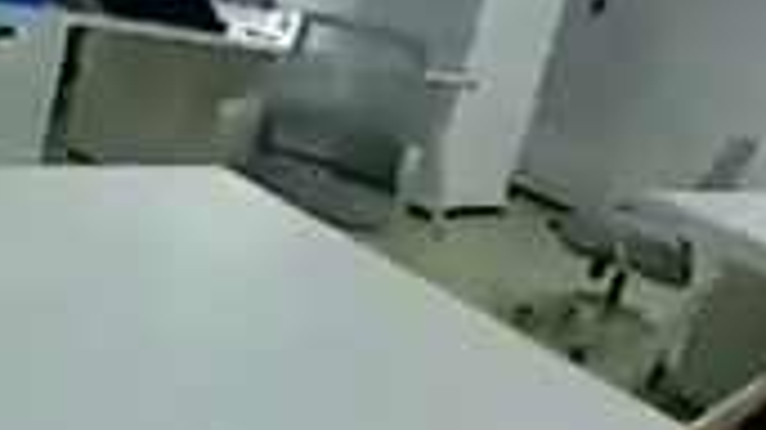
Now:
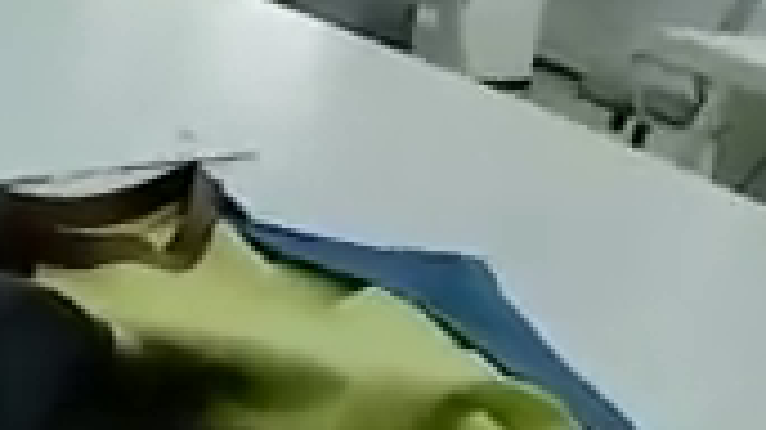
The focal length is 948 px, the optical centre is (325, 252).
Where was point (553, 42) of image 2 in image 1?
[528, 171]
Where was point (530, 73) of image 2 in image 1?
[503, 201]
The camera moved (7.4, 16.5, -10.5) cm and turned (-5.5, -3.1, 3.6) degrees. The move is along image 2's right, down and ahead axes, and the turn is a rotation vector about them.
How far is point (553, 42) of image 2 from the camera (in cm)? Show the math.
Match in image 1: (528, 171)
Lens distortion: too large to triangulate
Depth ~ 522.6 cm
